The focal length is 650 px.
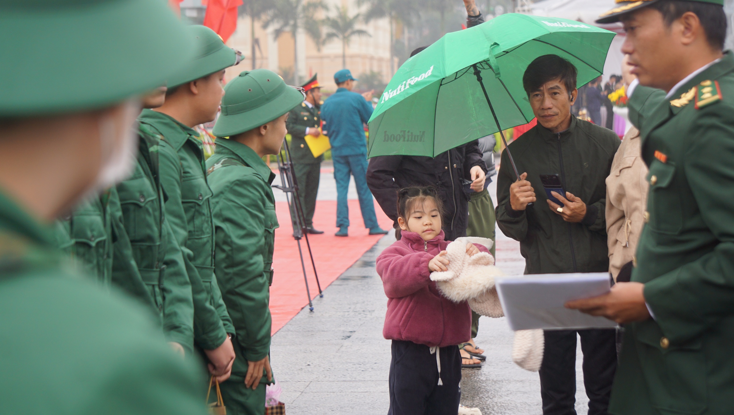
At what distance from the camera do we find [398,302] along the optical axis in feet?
10.9

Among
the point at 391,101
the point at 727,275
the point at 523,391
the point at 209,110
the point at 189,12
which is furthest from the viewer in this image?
the point at 189,12

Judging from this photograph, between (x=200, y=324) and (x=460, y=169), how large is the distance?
259 centimetres

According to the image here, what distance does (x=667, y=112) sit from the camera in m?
2.01

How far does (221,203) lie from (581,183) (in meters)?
1.84

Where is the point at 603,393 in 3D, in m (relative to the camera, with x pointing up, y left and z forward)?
(-0.97, -1.24, 3.41)

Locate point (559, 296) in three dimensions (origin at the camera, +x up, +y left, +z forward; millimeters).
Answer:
(-288, -623, 2104)

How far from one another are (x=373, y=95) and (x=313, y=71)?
49.9m

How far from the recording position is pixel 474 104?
12.9ft

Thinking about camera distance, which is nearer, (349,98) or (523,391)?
(523,391)

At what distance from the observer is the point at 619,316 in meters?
2.05

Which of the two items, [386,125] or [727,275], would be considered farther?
[386,125]

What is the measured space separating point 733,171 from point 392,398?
2145mm

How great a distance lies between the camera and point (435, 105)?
391cm

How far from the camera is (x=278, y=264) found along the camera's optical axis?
8719 millimetres

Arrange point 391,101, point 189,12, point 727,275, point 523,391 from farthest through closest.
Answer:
point 189,12 > point 523,391 > point 391,101 > point 727,275

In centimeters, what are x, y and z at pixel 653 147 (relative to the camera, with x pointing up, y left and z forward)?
(19, -91, 206)

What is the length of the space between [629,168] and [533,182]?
0.49 metres

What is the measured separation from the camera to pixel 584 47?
3.72 meters

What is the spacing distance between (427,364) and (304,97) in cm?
152

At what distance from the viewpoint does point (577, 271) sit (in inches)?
131

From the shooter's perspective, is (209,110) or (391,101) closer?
(209,110)

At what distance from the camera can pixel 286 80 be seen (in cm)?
7300
